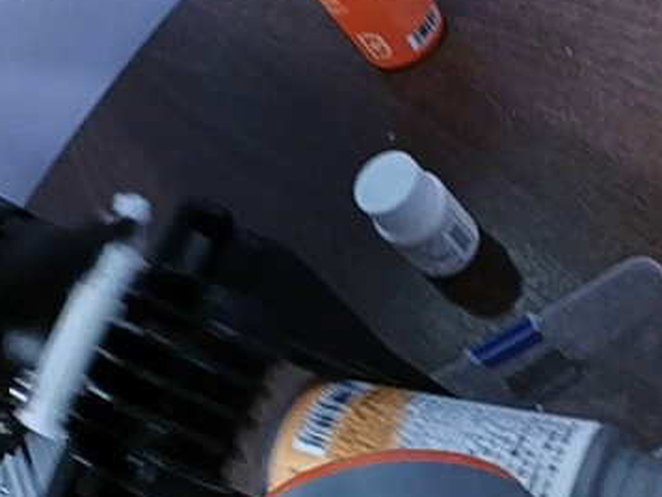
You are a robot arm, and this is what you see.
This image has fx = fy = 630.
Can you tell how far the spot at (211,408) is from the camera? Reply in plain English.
It's roughly 0.088 metres from the lens.
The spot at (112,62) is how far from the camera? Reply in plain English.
The camera is 0.645 metres from the spot at (112,62).
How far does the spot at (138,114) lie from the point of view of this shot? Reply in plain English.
Estimated at 0.528 metres.
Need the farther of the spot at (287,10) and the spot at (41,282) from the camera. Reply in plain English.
Farther: the spot at (287,10)
